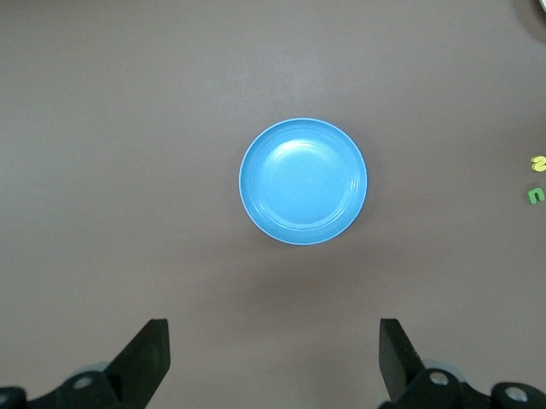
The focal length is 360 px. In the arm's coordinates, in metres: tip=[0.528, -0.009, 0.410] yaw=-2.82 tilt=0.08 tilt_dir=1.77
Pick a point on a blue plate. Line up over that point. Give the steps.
Blue plate: at (302, 182)
Where the gripper would land: (294, 188)
Gap right in the image ≈ 0.012 m
Gap up in the image ≈ 0.009 m
Image right, in the arm's axes = (cos(yaw), sin(yaw)) = (cos(-2.82), sin(-2.82)) = (-0.949, -0.316)
Image up, in the arm's axes = (-sin(yaw), cos(yaw)) = (0.316, -0.949)
Move = gap right · image right + gap up · image up = 0.012 · (-0.949, -0.316) + 0.009 · (0.316, -0.949) = (-0.009, -0.012) m
New position = tip + move = (0.528, -0.009) + (-0.009, -0.012) = (0.519, -0.021) m
Distance to move = √((-0.009)² + (-0.012)²) = 0.015 m
Lined up to begin with (within 0.02 m)? 0.015 < 0.02, so yes
